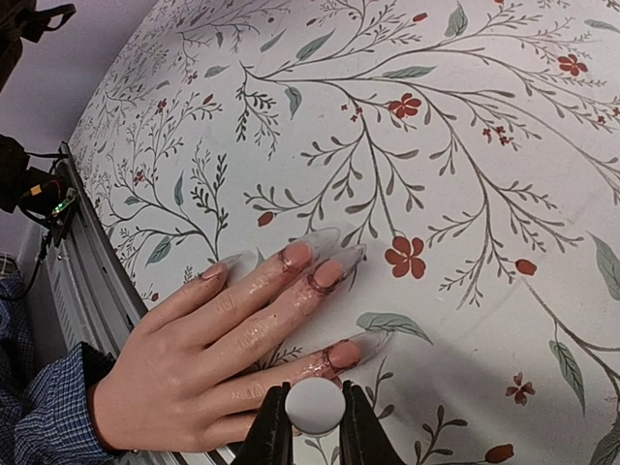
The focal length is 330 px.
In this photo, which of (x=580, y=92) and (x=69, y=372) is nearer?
(x=580, y=92)

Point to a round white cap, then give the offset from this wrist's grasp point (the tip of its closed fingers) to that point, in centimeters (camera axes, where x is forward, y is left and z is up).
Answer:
(313,405), offset (-1.5, 0.1, 0.7)

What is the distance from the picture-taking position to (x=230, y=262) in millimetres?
175

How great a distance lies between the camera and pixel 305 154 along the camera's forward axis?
0.171 m

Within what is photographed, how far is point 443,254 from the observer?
12.2cm

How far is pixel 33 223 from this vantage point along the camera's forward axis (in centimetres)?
50.3

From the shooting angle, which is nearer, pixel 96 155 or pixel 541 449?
pixel 541 449

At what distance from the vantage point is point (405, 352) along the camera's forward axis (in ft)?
0.390

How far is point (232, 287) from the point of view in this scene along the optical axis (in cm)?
14.3

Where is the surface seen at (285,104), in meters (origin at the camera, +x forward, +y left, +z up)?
(0.191, 0.016, 0.077)

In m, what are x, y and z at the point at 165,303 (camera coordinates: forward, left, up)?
(0.169, 0.082, -0.041)

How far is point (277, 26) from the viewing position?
8.84 inches

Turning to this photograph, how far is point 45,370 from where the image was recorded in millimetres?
229

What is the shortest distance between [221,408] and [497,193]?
0.149 meters

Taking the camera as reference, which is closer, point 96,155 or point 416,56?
point 416,56

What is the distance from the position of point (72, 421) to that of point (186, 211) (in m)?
0.168

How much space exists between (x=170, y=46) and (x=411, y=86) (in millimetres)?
328

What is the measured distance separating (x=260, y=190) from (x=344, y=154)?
2.05 inches
